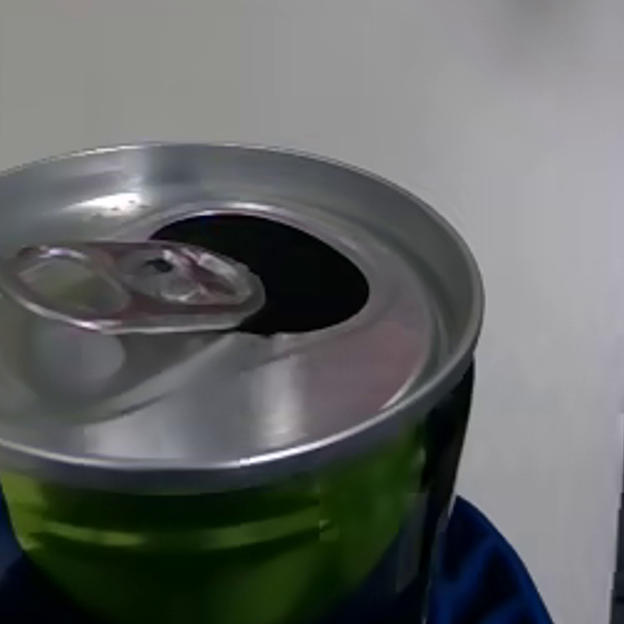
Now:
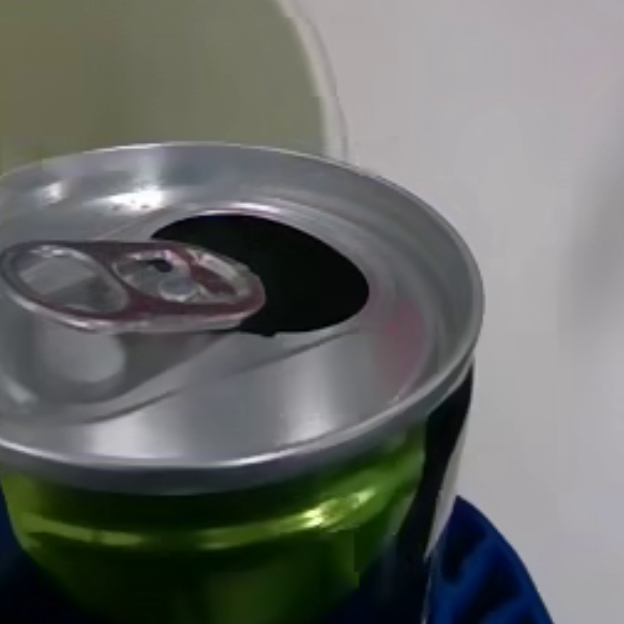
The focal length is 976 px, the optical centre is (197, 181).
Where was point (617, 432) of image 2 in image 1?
[377, 2]
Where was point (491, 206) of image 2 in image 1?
out of view
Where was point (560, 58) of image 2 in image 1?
out of view
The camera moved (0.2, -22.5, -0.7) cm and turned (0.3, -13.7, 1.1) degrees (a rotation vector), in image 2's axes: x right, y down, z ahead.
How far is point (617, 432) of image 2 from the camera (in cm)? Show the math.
Match in image 1: (377, 2)
Lens distortion: small
Without the rotation = (377, 2) rotated by (-0.3, 13.7, -1.1) degrees = (630, -12)
Parallax in y = -12 - 432 = -444 px
Pixels from centre = -12 - 181 = -193 px
Depth = (focal length × move down - pixels from centre × move ahead) / parallax = (976 × (-22.5) - (-193) × (-0.7)) / (-444) = (-21960 - 135.1) / (-444) = -22095.1 / (-444) = 49.8 cm
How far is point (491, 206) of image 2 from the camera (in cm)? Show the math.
Match in image 1: out of view, so can't triangulate
Depth by eye ≈ 53.9 cm
